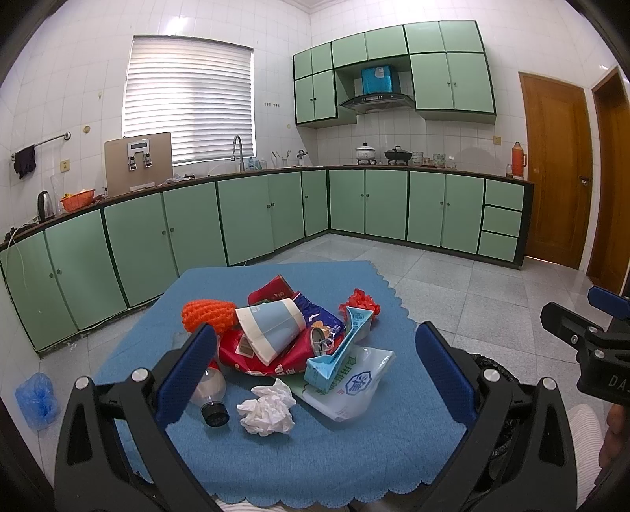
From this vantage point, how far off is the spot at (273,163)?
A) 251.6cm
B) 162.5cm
A) 251.6cm
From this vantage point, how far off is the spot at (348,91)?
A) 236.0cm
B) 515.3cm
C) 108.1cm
A) 236.0cm
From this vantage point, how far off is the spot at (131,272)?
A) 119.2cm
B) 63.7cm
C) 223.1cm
A) 119.2cm
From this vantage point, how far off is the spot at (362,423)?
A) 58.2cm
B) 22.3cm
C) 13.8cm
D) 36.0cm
B) 22.3cm
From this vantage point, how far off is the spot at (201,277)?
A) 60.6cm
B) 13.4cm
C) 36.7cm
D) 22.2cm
A) 60.6cm
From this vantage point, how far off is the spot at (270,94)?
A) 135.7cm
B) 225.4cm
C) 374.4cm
B) 225.4cm
